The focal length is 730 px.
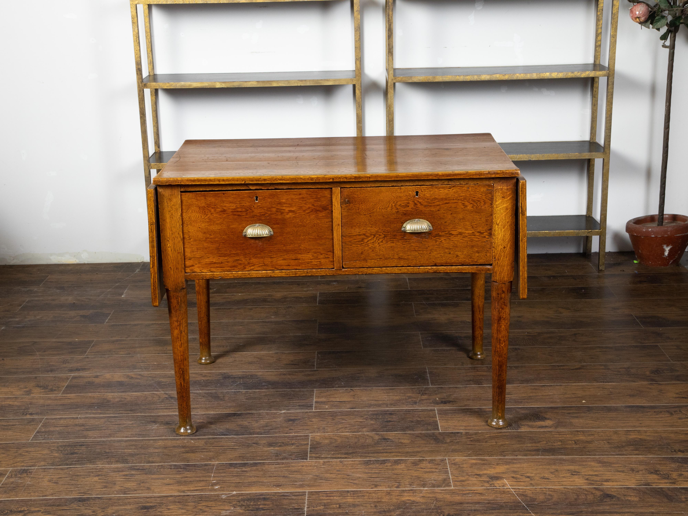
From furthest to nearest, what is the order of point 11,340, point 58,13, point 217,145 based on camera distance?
point 58,13
point 11,340
point 217,145

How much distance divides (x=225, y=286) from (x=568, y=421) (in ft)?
6.47

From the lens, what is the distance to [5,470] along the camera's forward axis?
228cm

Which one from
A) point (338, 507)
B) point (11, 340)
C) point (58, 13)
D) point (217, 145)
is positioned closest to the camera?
point (338, 507)

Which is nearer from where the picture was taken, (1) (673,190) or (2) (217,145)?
(2) (217,145)

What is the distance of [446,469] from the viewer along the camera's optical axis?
2242 millimetres

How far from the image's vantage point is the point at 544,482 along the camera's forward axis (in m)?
2.17

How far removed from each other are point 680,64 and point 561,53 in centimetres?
63

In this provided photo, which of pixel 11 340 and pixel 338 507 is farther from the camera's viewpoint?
pixel 11 340

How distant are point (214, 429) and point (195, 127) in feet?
6.69

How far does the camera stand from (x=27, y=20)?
12.6ft

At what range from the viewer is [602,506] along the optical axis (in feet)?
6.75

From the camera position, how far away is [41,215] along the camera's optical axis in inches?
163

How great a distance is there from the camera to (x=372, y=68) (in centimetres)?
395

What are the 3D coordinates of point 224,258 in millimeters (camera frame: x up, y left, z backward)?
(0, 368, -2270)

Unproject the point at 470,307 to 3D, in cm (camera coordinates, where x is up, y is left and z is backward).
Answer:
(-23, -60, -345)

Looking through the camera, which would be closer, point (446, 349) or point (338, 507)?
point (338, 507)

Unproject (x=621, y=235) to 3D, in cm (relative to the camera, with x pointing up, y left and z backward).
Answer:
(13, -159, -421)

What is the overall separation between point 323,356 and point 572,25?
2252 millimetres

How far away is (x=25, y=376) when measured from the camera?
2.88m

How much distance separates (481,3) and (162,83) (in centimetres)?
169

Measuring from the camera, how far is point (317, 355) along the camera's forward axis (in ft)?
9.92

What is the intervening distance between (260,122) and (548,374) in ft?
6.92
